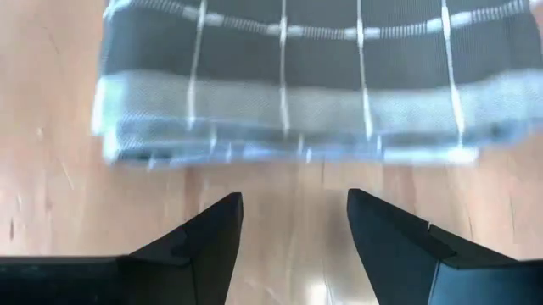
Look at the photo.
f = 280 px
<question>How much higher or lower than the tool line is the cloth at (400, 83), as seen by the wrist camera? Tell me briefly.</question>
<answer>1.7 inches up in the tool frame.</answer>
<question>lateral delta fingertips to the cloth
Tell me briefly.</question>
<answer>Close to 1.9 inches right.</answer>
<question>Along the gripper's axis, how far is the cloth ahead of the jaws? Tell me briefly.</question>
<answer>Approx. 1.3 inches.</answer>
